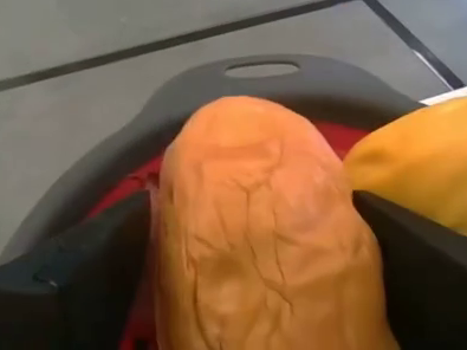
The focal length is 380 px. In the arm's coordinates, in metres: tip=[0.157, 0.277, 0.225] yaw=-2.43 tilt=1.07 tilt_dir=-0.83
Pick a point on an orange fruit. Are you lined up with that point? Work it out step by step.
Orange fruit: pixel (261, 232)
Where the gripper would land, going straight down: (258, 208)
Offset right in the picture ≈ -0.001 m
Offset up in the picture ≈ -0.018 m
Picture right, in the arm's axes = (cos(yaw), sin(yaw)) = (cos(-2.43), sin(-2.43)) = (-0.757, -0.653)
Picture up, in the arm's axes = (-sin(yaw), cos(yaw)) = (0.653, -0.757)
Move = offset right × picture right + offset up × picture up = -0.001 × (-0.757, -0.653) + (-0.018) × (0.653, -0.757) = (-0.011, 0.014) m
New position = tip + move = (0.157, 0.277) + (-0.011, 0.014) = (0.146, 0.291) m
Length of the move = √((-0.011)² + 0.014²) = 0.018 m
Lined up (within 0.02 m)? 0.018 < 0.02, so yes
